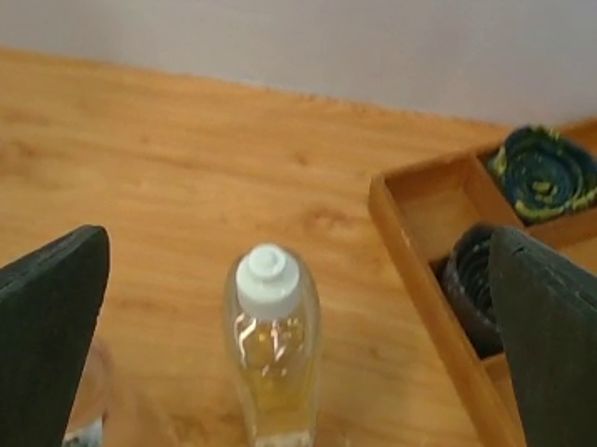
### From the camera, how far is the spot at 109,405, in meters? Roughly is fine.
About 0.31 m

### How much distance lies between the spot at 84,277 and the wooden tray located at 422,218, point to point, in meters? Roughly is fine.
About 0.44 m

